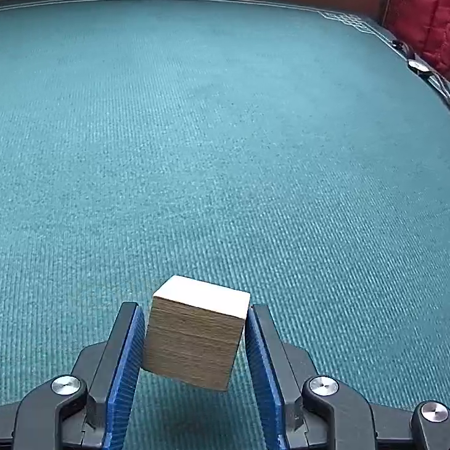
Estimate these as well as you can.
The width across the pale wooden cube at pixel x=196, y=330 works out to 3.0 cm.
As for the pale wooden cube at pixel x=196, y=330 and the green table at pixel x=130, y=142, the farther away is the green table.
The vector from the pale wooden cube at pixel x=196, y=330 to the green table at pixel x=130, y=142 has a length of 14.9 cm.
